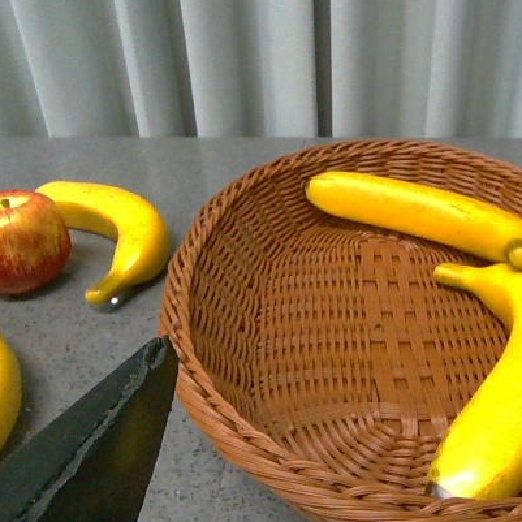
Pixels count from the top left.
Q1. Would the red-and-yellow apple at (12, 244) mostly fit inside a crop of the image's right half?
A1. no

Q2. Which direction, left or right, would you tug the red-and-yellow apple at (12, 244) to get it nearer the middle of the image?
A2. right

